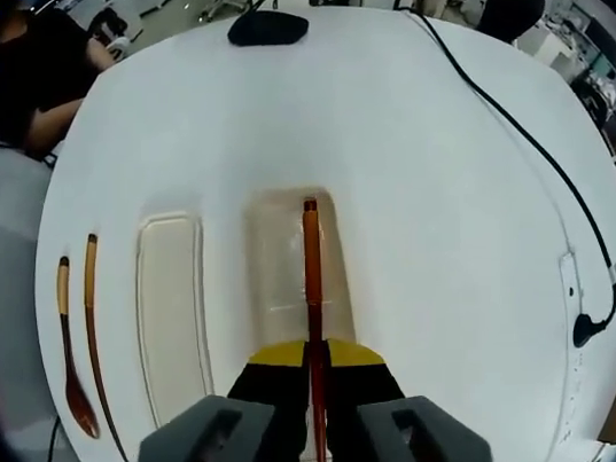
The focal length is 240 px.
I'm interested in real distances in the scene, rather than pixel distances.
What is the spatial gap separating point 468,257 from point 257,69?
0.842 feet

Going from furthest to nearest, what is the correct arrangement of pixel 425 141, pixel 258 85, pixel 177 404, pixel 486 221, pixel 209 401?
pixel 258 85 > pixel 425 141 > pixel 486 221 > pixel 177 404 > pixel 209 401

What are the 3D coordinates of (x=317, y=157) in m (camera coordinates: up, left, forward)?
(0.053, -0.007, 0.169)

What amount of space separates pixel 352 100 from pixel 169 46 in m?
0.311

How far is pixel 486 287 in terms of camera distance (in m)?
0.138

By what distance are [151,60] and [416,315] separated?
442mm

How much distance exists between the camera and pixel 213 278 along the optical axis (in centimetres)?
14.3

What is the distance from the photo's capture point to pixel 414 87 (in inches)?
7.76

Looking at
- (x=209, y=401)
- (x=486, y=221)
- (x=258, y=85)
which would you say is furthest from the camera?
(x=258, y=85)

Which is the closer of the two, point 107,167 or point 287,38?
point 107,167

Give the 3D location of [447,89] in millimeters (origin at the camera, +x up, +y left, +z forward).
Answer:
(155, -153, 200)

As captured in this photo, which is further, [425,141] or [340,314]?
[425,141]

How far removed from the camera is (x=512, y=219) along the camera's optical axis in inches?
6.04

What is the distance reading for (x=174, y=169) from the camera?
6.67 inches

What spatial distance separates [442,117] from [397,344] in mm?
199

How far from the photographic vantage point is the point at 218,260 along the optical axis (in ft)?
0.480

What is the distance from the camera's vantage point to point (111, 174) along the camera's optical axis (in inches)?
6.78

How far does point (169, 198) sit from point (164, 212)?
1.1 centimetres

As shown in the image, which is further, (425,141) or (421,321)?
(425,141)

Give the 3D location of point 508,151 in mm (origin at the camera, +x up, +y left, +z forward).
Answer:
(82, -207, 176)

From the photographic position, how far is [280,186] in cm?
16.2

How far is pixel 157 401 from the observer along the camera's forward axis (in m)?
0.115

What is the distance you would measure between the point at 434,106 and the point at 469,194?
97 millimetres
